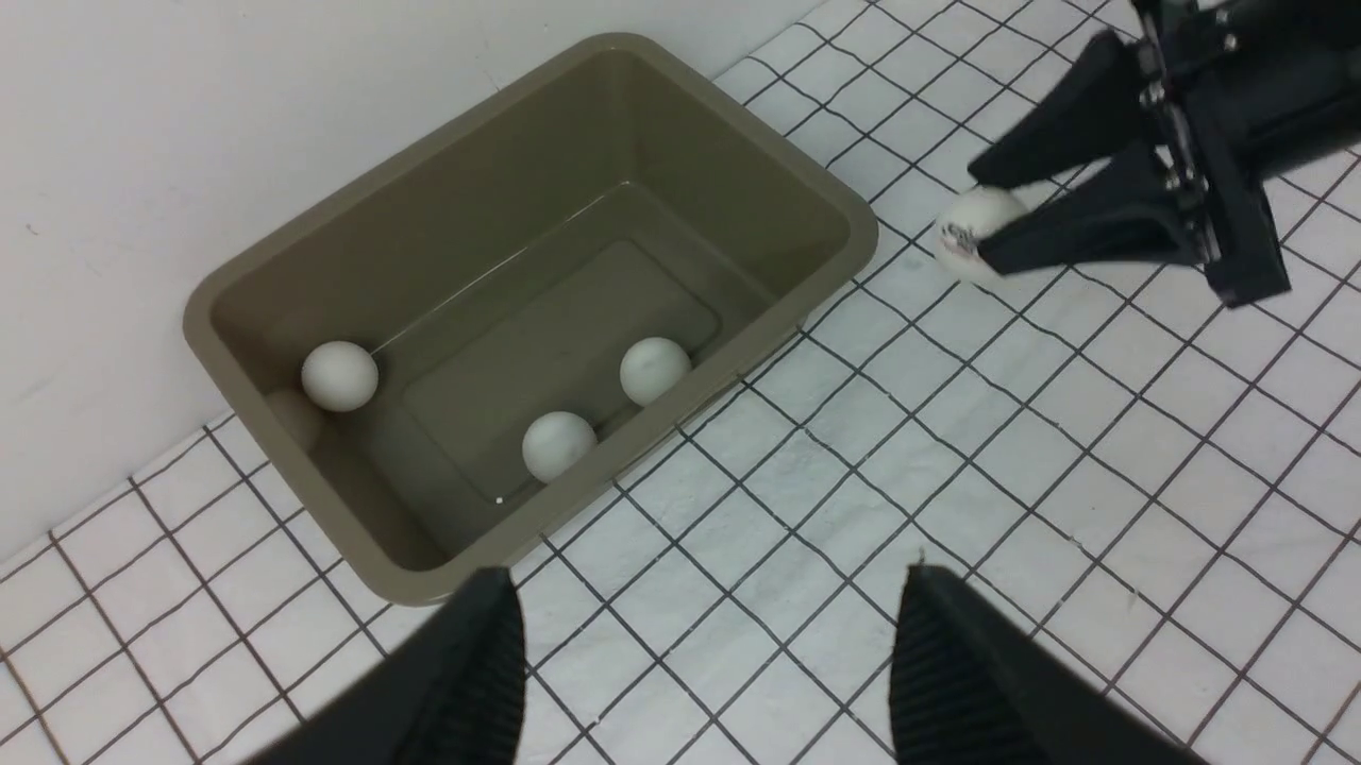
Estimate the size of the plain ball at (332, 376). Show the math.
True span ≈ 4.1 cm
Edges: (301, 376), (377, 376)
Span in pixels = 377 − 301 = 76 px
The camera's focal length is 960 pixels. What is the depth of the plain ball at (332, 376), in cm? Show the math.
Depth = focal length × true span / span in pixels = 960 × 4.1 / 76 = 51.8 cm
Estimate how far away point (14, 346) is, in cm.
45.6
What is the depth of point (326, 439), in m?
0.511
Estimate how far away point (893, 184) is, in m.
0.622
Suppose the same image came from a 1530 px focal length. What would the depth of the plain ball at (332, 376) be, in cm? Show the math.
Depth = focal length × true span / span in pixels = 1530 × 4.1 / 76 = 82.5 cm
